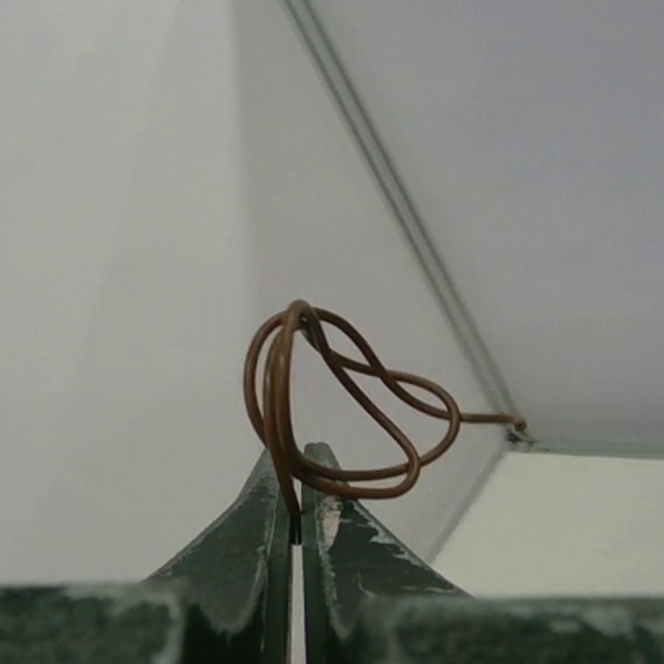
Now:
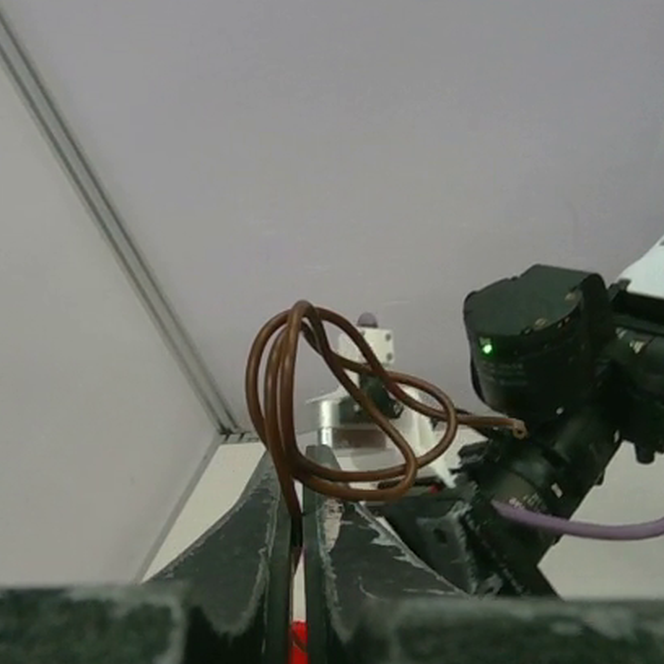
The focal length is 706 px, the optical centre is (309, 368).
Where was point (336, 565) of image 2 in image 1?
on the gripper
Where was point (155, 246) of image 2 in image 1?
[455, 250]
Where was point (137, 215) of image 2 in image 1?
[439, 220]
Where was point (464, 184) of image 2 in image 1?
out of view
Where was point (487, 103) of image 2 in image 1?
out of view
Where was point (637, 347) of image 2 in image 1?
out of view
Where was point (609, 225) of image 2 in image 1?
out of view
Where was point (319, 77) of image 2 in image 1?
[649, 69]
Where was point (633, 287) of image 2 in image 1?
out of view
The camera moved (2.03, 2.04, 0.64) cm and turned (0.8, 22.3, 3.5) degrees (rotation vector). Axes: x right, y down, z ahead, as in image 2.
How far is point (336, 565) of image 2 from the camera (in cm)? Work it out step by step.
Same point in image 1: it moves with the camera, so can't triangulate
Estimated depth ≈ 8.4 cm
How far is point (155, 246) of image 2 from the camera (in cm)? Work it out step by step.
Same point in image 1: (455, 250)
Lens distortion: small
With the camera's turn undone = (455, 250) rotated by (-0.8, -22.3, -3.5) degrees = (170, 260)
Parallax in x = 170 - 155 = 15 px
Pixels from centre = 170 - 309 = -139 px
Depth = (focal length × move right - pixels from centre × move ahead) / parallax = (706 × 2.03 - (-139) × 0.64) / 15 = (1433.18 - (-88.96)) / 15 = 1522.14 / 15 = 101.5 cm
